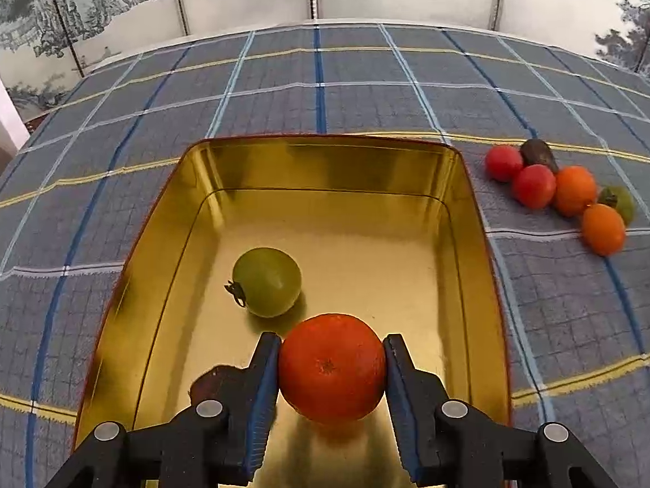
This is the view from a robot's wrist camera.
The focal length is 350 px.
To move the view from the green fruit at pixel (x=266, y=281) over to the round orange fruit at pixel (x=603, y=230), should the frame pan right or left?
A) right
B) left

A

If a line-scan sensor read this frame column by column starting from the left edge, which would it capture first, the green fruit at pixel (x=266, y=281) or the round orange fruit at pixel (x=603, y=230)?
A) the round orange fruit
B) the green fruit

B

